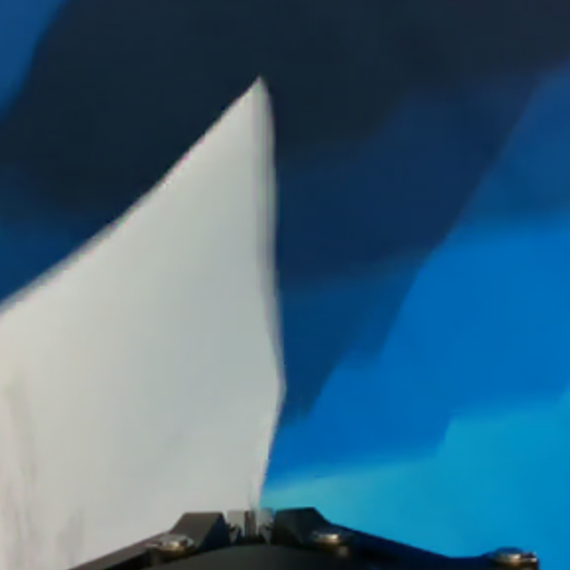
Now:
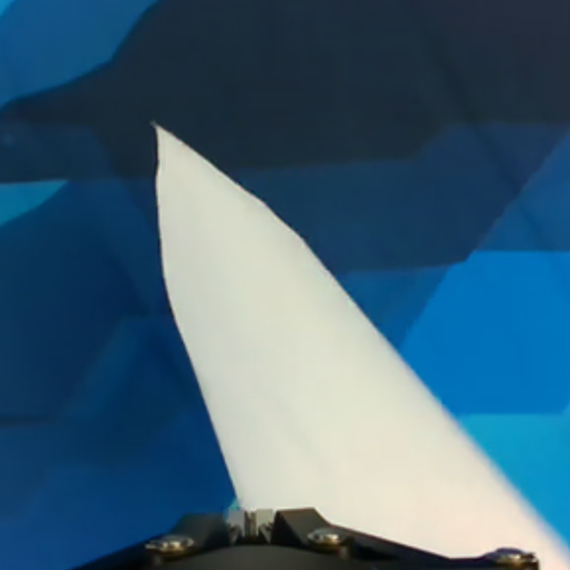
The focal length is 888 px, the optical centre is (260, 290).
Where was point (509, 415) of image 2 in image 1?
[513, 393]
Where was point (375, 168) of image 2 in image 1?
[330, 155]
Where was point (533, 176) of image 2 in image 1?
[508, 135]
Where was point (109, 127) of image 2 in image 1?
[34, 157]
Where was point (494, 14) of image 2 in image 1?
out of view
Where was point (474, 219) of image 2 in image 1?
[448, 193]
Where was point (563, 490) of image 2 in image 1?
out of view
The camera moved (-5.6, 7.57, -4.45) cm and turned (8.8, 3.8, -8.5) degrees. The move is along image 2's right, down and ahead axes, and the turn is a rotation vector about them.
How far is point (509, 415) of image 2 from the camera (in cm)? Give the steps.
Same point in image 1: (513, 393)
Lens distortion: small
Corrected for the turn = (513, 393) rotated by (-8.8, -3.8, 8.5) degrees = (429, 565)
Disparity in y = 565 − 415 = 150 px
Pixels from centre = 565 − 290 = 275 px
Depth = (focal length × move down − pixels from centre × move ahead) / disparity = (888 × 7.57 − 275 × (-4.45)) / 150 = (6722.16 − (-1223.75)) / 150 = 7945.91 / 150 = 53.0 cm
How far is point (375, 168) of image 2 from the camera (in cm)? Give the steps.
Same point in image 1: (330, 155)
Lens distortion: small
Corrected for the turn = (330, 155) rotated by (-8.8, -3.8, 8.5) degrees = (279, 299)
Disparity in y = 299 − 168 = 131 px
Pixels from centre = 299 − 290 = 9 px
Depth = (focal length × move down − pixels from centre × move ahead) / disparity = (888 × 7.57 − 9 × (-4.45)) / 131 = (6722.16 − (-40.05)) / 131 = 6762.21 / 131 = 51.6 cm
